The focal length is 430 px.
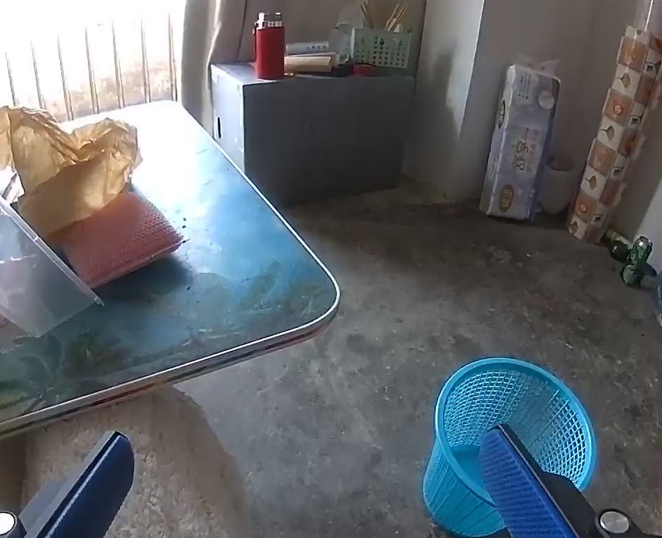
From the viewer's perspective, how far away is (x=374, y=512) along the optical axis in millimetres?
615

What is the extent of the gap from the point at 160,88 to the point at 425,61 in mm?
1497

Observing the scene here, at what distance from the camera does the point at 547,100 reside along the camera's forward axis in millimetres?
1199

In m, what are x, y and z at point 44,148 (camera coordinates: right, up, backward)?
(-0.229, 0.106, -0.285)

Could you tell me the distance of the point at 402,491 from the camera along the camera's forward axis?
25.51 inches

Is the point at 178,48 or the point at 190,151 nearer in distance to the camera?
the point at 190,151

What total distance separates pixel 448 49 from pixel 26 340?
4.684 feet

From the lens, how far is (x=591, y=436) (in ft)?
1.657

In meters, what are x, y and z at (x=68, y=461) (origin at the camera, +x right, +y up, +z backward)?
(-0.148, -0.106, -0.192)

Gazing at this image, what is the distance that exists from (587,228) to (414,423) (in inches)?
42.22

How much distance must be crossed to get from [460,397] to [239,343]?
1.511 feet

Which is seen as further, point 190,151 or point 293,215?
point 293,215

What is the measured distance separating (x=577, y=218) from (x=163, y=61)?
2124mm

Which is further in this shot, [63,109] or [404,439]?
[63,109]

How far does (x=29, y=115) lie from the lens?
26.8 cm

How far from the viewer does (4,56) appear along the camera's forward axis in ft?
5.128

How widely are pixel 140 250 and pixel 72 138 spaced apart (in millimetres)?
107

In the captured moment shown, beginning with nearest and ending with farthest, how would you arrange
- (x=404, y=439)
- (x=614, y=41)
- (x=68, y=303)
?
(x=68, y=303) → (x=404, y=439) → (x=614, y=41)

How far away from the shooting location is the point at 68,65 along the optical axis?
1785mm

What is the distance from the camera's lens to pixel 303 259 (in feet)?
1.092

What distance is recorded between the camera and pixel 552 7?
3.729ft

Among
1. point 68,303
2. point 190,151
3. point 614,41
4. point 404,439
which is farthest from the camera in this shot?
point 614,41

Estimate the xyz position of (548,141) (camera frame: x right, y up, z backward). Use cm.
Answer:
(72.6, 44.0, -126.6)
